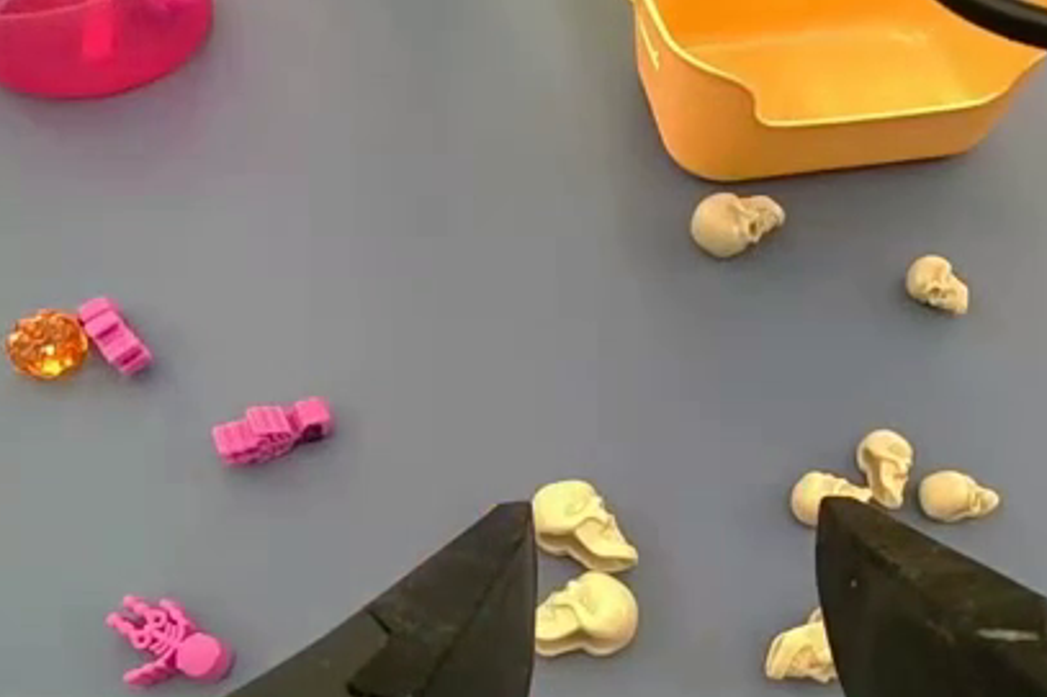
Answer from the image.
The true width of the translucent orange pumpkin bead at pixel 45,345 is 0.02 m.
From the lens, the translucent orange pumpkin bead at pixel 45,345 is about 0.27 m away.
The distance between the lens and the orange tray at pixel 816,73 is 0.36 m.
